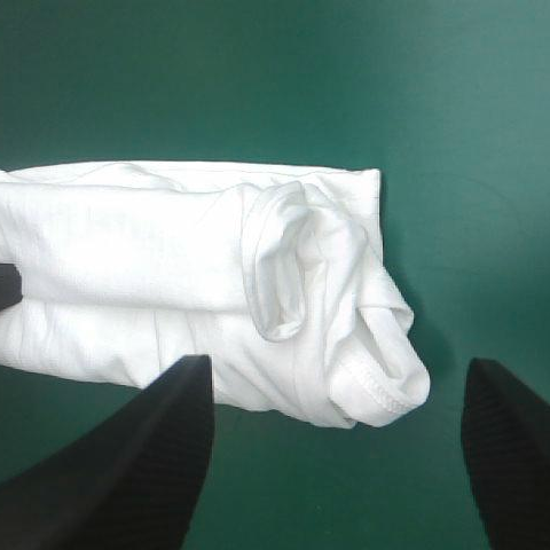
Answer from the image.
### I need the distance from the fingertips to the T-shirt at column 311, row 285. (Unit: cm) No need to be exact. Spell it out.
Twelve centimetres

